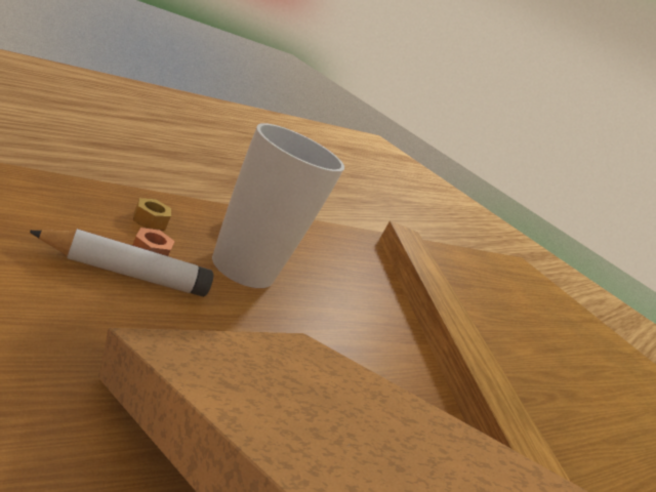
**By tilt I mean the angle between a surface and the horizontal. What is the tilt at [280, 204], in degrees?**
86°

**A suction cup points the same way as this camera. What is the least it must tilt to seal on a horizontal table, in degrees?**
69°

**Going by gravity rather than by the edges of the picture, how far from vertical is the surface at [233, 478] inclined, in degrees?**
0°

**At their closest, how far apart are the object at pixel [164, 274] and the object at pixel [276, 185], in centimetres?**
2 cm

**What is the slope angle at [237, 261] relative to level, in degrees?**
84°

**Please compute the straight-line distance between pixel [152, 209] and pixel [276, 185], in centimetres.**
9 cm

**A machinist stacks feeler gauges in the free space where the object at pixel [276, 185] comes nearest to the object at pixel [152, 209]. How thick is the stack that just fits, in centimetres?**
3 cm

